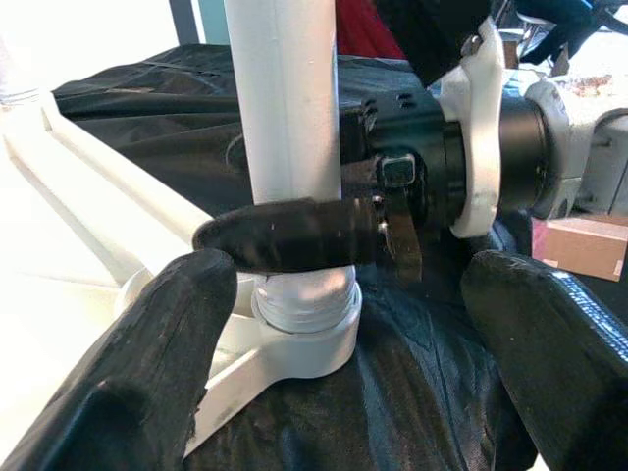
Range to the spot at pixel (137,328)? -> 2.5 in.
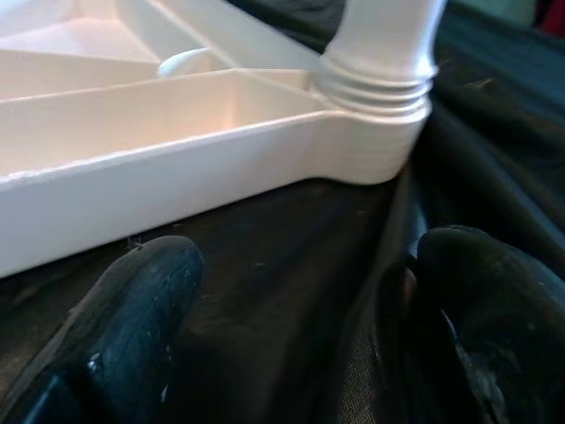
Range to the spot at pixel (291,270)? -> 4.9 in.
